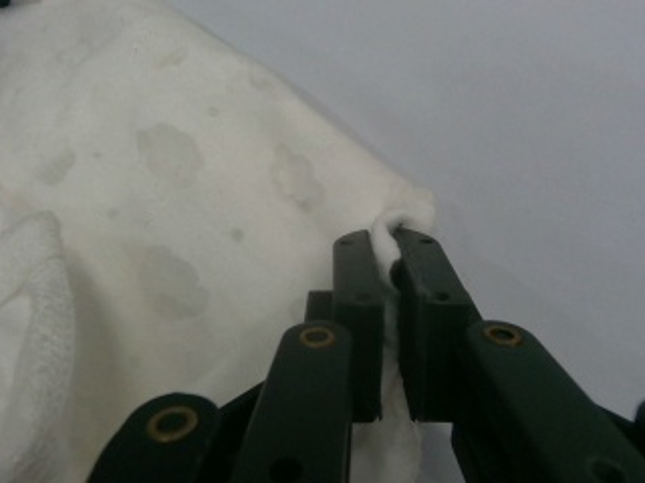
Looking at point (121, 35) and point (206, 204), what sits nearer the lens is point (206, 204).
The picture puts point (134, 355) at a depth of 9.5 cm.
Point (331, 367) appears at a camera distance of 6.2 cm.
From the lens, point (635, 268) is about 11.0 cm away.
As for point (510, 242) and point (621, 55), the farther away is point (621, 55).
The actual distance between point (134, 355) and point (621, 55) is close to 16.9 cm.
